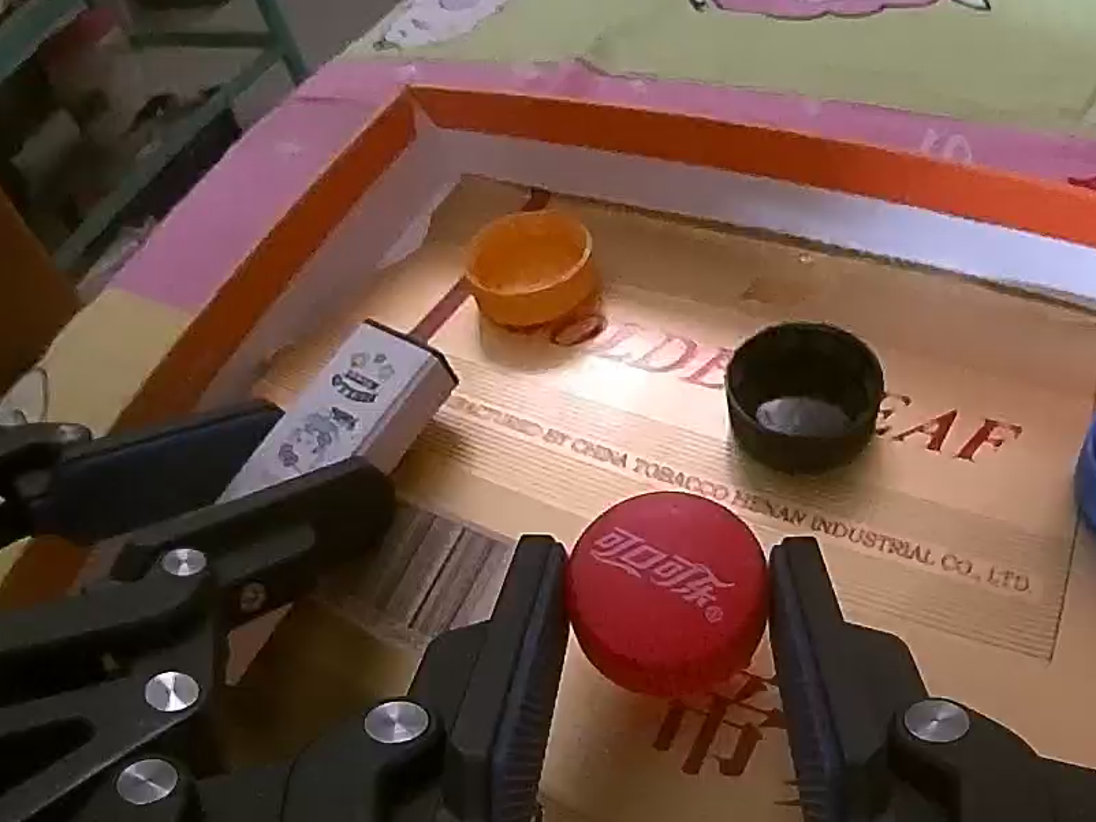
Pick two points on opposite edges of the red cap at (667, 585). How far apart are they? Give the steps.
True span ≈ 3.0 cm
Edge pixels: (667, 490), (667, 701)
Span in pixels = 701 - 490 = 211 px
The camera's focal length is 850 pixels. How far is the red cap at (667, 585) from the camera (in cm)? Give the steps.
Depth = focal length × true span / span in pixels = 850 × 3.0 / 211 = 12.1 cm
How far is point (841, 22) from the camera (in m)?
0.270
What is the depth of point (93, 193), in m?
1.287
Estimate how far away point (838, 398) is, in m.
0.165
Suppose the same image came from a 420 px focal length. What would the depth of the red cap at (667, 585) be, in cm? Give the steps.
Depth = focal length × true span / span in pixels = 420 × 3.0 / 211 = 6.0 cm
